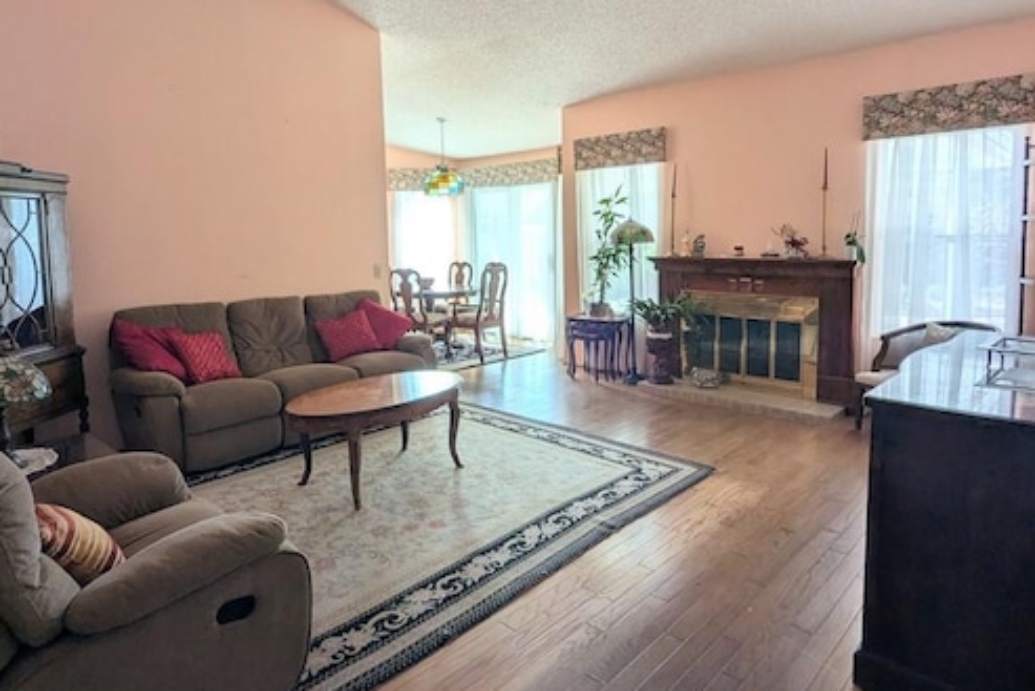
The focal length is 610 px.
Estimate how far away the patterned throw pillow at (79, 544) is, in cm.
157.1
